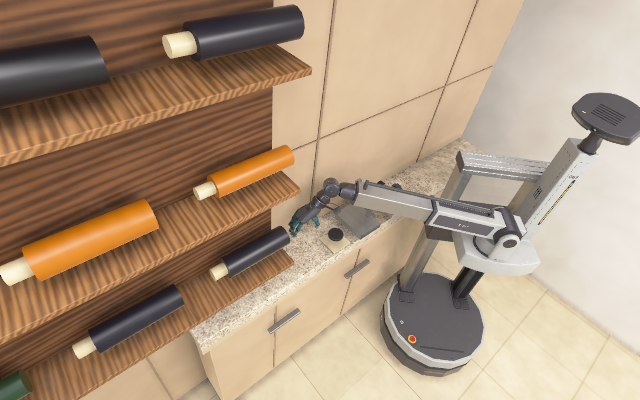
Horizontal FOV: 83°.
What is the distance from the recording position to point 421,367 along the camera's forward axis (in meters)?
2.116

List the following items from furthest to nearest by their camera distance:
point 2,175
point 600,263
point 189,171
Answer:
point 600,263 → point 189,171 → point 2,175

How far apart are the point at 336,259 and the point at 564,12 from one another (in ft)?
6.067

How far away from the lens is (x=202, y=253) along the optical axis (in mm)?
1266

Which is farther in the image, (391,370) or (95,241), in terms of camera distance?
(391,370)

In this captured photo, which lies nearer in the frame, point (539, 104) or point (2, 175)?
point (2, 175)

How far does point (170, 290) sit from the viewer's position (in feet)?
3.811

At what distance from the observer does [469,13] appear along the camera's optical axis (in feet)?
5.150

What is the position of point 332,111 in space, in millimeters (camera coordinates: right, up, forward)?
(47, 332, 1350)

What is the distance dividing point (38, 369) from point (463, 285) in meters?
2.070

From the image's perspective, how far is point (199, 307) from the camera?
1247 millimetres

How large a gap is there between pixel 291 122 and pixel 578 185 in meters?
2.042

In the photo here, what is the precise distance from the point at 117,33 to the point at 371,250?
1586 mm

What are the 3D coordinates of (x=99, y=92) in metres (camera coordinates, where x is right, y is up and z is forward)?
(-0.421, 0.205, 0.687)

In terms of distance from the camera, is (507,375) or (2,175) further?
(507,375)

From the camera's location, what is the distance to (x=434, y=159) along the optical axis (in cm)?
222.3

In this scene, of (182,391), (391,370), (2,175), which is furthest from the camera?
(391,370)

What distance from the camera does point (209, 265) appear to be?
1.337 m

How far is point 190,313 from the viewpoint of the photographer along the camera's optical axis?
1229mm

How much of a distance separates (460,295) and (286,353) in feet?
3.745

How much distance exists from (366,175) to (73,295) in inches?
53.28

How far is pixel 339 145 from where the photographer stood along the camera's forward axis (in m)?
1.520

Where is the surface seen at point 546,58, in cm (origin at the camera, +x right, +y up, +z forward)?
(134.5, 84.0, 213.7)
